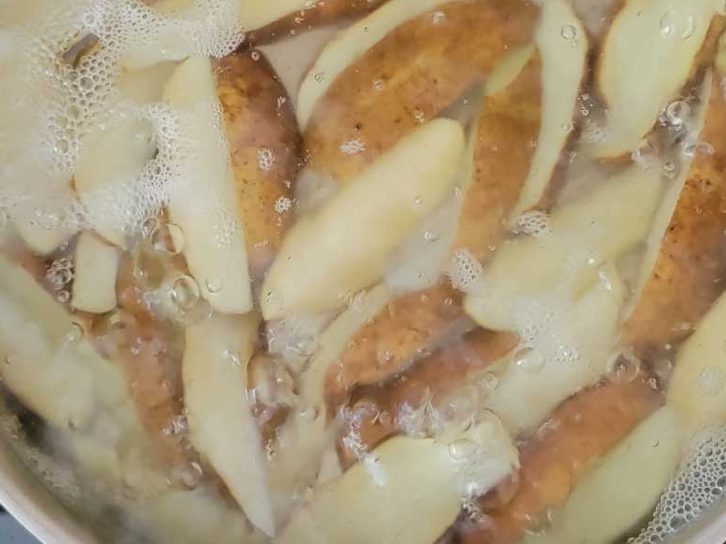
Length of the potato wedge at <690, 231> (longest side) in cm? Roughly is fine.
Answer:
About 8 centimetres, I think.
